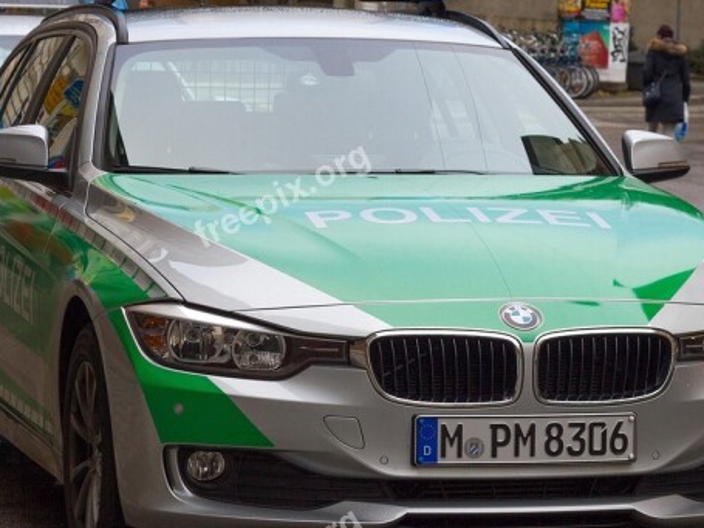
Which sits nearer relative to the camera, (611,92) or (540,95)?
(540,95)

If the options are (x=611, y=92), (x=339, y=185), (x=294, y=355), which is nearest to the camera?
(x=294, y=355)

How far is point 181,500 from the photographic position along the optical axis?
5.49 m

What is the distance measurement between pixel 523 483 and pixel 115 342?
1.05 m

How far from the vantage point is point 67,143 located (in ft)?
22.3

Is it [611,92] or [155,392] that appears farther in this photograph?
[611,92]

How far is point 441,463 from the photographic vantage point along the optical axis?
539cm

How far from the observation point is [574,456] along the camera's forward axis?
17.9 feet

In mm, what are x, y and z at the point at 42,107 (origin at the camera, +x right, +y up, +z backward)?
(-994, 502, -7308)

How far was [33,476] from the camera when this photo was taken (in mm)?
7699

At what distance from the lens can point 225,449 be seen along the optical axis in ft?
17.9

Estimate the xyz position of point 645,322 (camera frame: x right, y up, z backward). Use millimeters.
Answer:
(712, -142, -5537)

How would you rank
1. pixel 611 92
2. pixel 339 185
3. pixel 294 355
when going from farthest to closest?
pixel 611 92 → pixel 339 185 → pixel 294 355

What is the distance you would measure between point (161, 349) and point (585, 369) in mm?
1019

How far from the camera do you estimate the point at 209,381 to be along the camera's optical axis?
17.7 ft

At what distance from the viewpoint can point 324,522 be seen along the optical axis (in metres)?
5.44

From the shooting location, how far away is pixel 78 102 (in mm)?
6878

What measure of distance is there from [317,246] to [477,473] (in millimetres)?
719

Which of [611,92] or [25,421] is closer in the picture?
[25,421]

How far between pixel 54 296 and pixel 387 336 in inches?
47.7

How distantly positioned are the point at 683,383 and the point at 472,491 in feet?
1.90

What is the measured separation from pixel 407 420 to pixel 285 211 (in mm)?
879

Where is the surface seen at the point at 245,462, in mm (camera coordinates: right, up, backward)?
(-257, -476, -5486)
